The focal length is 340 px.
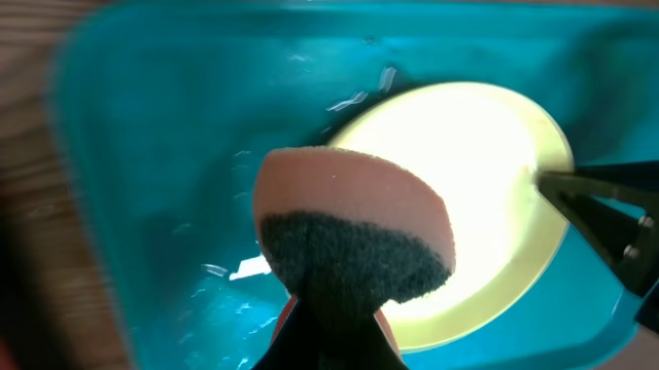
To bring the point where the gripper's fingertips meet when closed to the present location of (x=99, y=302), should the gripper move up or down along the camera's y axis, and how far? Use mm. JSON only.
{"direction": "down", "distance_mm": 37}

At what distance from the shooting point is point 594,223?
196 millimetres

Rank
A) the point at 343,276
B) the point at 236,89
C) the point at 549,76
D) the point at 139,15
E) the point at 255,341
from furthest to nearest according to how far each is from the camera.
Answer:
the point at 255,341
the point at 549,76
the point at 236,89
the point at 139,15
the point at 343,276

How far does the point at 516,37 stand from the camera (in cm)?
18.3

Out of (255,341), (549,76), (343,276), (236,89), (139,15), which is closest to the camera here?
(343,276)

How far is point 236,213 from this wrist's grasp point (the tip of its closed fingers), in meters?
0.113

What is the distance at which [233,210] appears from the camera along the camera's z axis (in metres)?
0.192

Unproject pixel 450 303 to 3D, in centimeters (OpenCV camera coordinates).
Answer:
(9.0, 8.9, 25.1)

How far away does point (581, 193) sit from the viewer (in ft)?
0.670

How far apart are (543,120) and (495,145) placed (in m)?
0.028

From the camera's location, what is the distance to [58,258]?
0.185 metres

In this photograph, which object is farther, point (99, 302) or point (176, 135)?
point (99, 302)

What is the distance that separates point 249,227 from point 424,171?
11.0 centimetres

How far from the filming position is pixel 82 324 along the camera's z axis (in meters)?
0.204

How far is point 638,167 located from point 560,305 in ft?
0.526

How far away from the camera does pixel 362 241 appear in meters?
0.073

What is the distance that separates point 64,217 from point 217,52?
12.1 cm

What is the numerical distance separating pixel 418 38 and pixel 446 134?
56 millimetres

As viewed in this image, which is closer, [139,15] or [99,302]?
[139,15]

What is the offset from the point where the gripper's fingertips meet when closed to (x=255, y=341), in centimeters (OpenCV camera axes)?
(-5.2, 7.6, 13.9)

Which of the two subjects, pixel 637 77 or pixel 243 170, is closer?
pixel 243 170

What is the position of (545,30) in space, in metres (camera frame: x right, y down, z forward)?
(0.117, -0.086, 0.181)

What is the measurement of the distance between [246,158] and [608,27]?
0.218m

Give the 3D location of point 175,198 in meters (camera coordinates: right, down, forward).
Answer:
(-0.085, 0.007, 0.183)

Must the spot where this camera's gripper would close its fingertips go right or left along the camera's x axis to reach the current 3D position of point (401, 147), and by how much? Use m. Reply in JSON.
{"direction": "right", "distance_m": 0.041}

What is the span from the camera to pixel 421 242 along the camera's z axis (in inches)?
2.97

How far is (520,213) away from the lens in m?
0.228
